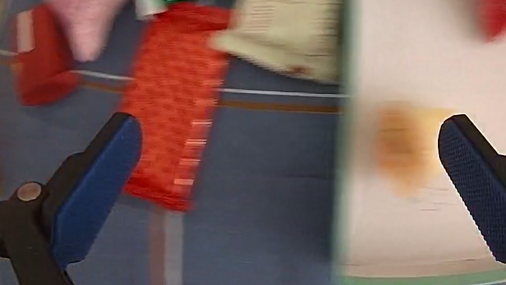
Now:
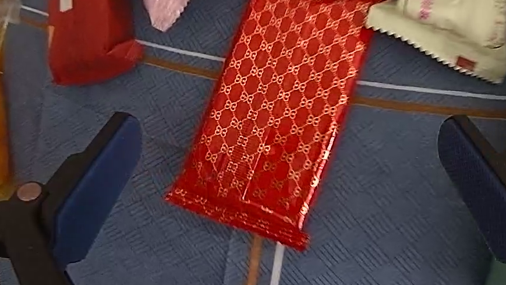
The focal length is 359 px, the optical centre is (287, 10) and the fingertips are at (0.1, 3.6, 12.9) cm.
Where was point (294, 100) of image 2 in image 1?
[173, 106]
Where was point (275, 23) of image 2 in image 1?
[159, 51]
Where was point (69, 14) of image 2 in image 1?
[30, 54]
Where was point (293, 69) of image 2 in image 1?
[172, 83]
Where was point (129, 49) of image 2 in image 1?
[68, 77]
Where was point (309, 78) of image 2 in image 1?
[182, 89]
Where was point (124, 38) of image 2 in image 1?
[63, 69]
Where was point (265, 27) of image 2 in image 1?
[153, 54]
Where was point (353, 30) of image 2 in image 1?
[211, 51]
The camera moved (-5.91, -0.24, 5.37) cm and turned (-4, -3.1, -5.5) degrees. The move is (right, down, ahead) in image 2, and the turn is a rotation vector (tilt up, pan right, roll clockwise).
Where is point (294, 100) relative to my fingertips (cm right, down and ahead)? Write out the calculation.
Same point in image 1: (173, 106)
Lens distortion: too large to triangulate
Depth ≈ 13.6 cm
Right of the camera = (x − centre x) × depth ÷ focal length = (294 − 287) × 13.6 ÷ 359 = 0.3 cm
Down from the camera = (y − centre y) × depth ÷ focal length = (100 − 10) × 13.6 ÷ 359 = 3.4 cm
Offset = (right, down, depth) − fingertips = (0.3, 3.4, 13.6) − (0.1, 3.6, 12.9) = (0.2, -0.2, 0.7) cm
Would the fingertips close on that exact spot? maybe
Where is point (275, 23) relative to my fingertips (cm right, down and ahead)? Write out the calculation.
Same point in image 1: (159, 51)
Lens distortion: too large to triangulate
Depth ≈ 15.0 cm
Right of the camera = (x − centre x) × depth ÷ focal length = (275 − 287) × 15.0 ÷ 359 = -0.5 cm
Down from the camera = (y − centre y) × depth ÷ focal length = (23 − 10) × 15.0 ÷ 359 = 0.5 cm
Offset = (right, down, depth) − fingertips = (-0.5, 0.5, 15.0) − (0.1, 3.6, 12.9) = (-0.6, -3.1, 2.1) cm
Would the fingertips close on that exact spot? no
